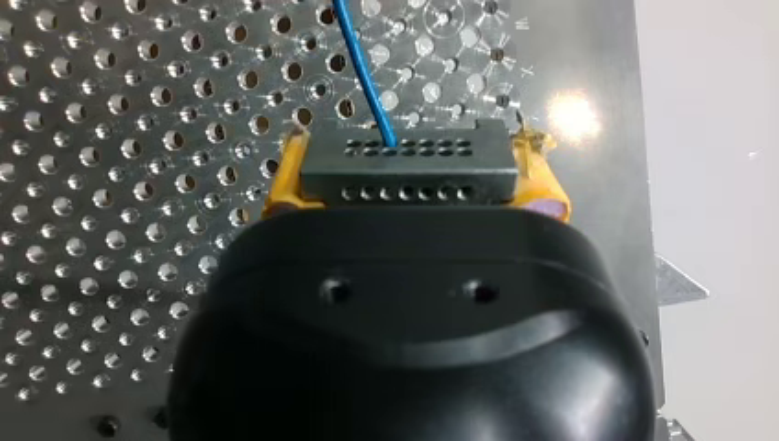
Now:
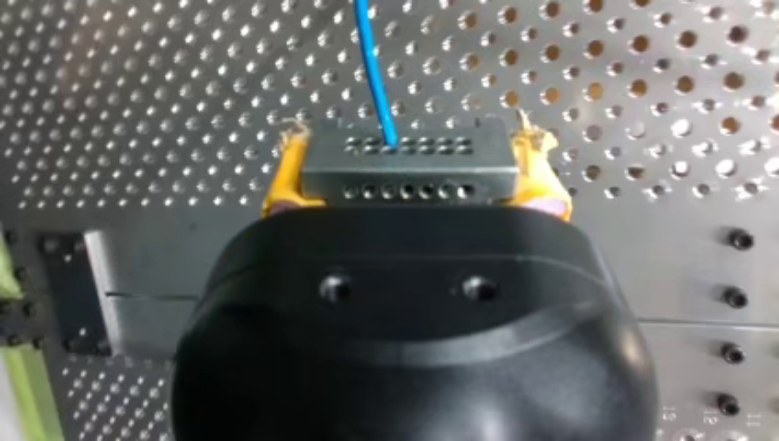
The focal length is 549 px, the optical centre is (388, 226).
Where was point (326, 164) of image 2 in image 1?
moved
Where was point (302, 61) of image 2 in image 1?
out of view
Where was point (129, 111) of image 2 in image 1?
out of view
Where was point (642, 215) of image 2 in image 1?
[23, 415]
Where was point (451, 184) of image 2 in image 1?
moved
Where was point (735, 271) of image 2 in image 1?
out of view
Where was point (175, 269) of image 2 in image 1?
out of view
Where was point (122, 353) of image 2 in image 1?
out of view
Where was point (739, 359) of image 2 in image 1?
out of view
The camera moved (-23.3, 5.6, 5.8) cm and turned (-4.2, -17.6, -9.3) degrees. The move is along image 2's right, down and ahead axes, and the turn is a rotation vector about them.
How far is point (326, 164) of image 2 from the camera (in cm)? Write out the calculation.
In image 1: it moved, so can't triangulate
Estimated depth ~ 12.2 cm
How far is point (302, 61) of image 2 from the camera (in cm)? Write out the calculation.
In image 1: out of view, so can't triangulate
Estimated depth ~ 31.7 cm
